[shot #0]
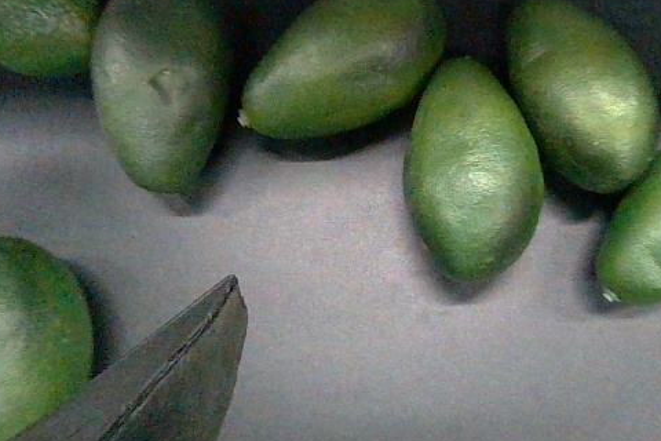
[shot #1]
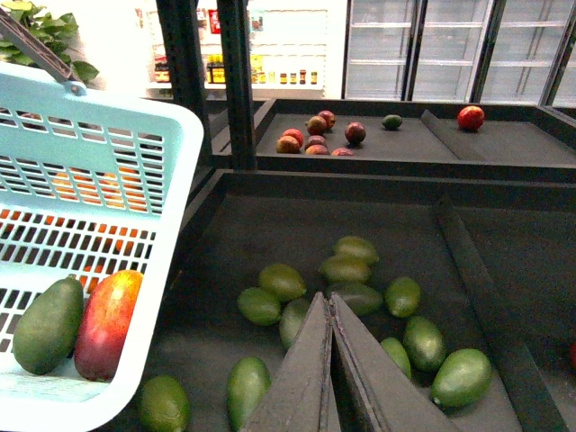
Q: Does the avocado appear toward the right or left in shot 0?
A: right
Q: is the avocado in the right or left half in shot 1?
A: left
